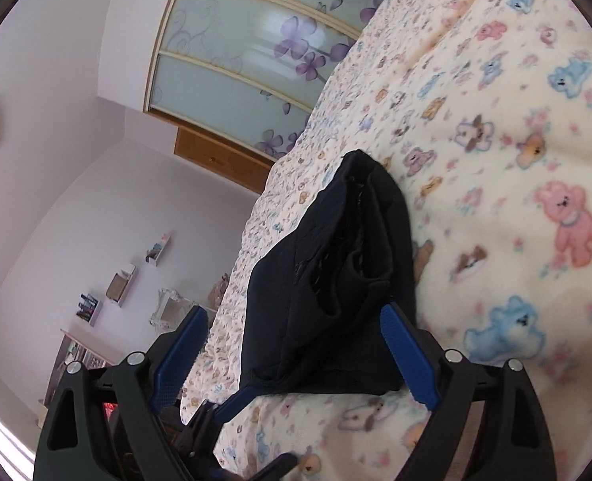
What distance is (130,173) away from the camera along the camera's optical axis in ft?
9.285

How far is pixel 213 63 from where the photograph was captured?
1.750 m

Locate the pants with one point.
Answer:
(327,267)

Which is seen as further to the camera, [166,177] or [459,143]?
[166,177]

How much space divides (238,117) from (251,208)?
1.551 metres

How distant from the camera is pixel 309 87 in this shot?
72.47 inches

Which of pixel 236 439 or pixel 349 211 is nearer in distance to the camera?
pixel 349 211

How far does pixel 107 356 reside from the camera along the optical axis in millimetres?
1698

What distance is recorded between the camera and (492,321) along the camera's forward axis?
80mm

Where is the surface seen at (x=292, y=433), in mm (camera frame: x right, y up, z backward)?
(-3, -165, -162)

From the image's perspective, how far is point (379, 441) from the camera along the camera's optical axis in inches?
3.79

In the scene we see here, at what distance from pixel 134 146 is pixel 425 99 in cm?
414.8

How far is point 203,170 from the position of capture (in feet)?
11.442

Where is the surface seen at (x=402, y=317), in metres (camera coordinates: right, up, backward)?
(0.045, -0.033, -0.093)

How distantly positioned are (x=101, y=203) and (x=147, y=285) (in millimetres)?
1324

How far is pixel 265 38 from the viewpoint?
1527mm

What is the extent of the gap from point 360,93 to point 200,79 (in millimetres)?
2140

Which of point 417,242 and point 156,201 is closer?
point 417,242
